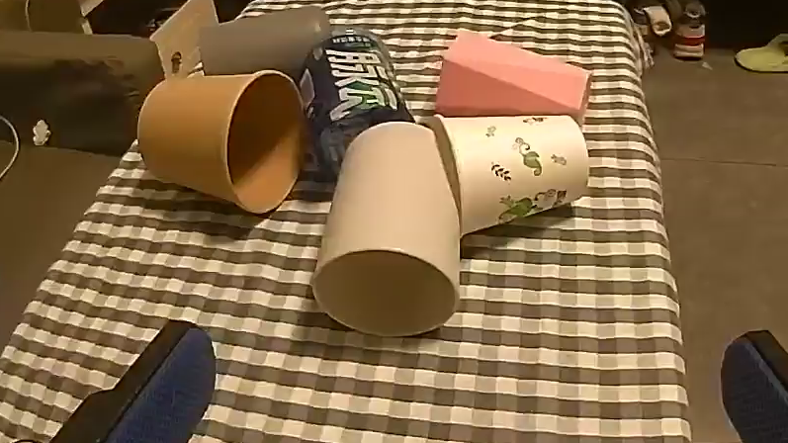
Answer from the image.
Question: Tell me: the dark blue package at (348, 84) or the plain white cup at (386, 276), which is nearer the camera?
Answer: plain white cup

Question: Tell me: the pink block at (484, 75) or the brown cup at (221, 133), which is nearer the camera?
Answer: brown cup

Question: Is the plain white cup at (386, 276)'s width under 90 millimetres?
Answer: Yes

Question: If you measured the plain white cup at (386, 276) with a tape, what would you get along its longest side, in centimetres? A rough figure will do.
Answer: 11

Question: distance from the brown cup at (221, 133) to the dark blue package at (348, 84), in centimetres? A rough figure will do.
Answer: 8

